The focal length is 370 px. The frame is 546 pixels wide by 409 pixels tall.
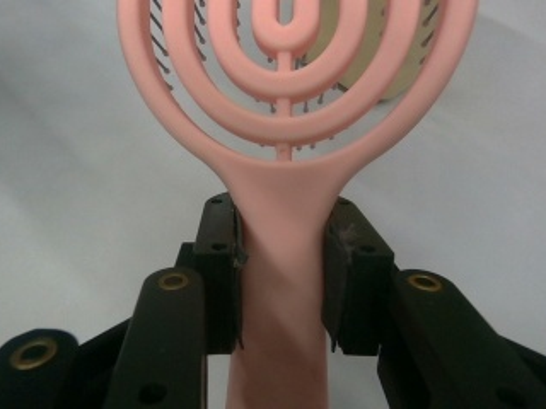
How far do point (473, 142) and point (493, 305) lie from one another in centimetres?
9.5

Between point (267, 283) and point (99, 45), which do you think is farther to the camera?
point (99, 45)

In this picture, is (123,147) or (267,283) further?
(123,147)

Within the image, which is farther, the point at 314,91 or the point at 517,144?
the point at 517,144

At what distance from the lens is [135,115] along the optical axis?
0.718ft

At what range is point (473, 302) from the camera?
18.1cm

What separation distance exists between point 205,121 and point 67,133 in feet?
0.270

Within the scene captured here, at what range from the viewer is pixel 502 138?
0.745 ft

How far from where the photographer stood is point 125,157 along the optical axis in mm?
205

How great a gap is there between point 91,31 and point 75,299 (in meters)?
0.191

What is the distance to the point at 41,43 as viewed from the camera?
243 millimetres

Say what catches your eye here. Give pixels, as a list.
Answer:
- cup (408, 72)

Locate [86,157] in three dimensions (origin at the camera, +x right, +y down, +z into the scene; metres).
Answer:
(-0.107, -0.027, 0.203)

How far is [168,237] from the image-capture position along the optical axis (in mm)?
185

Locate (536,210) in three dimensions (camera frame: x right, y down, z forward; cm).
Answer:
(13.7, 0.3, 20.6)

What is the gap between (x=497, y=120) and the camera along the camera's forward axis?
0.234 metres

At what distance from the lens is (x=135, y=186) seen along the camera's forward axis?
0.197m

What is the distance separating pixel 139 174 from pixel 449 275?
0.167m
